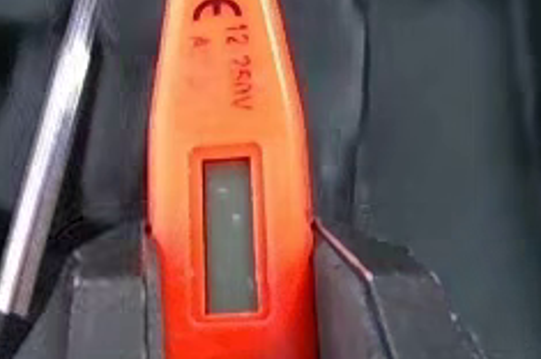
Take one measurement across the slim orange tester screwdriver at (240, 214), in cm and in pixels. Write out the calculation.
True size ≈ 1.6 cm
Edges: (148, 218), (309, 212)
Apparent size = sqrt((309 - 148)^2 + (218 - 212)^2) = 161 px
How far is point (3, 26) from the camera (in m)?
0.148
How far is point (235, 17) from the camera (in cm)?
9.9
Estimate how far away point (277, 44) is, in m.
0.097
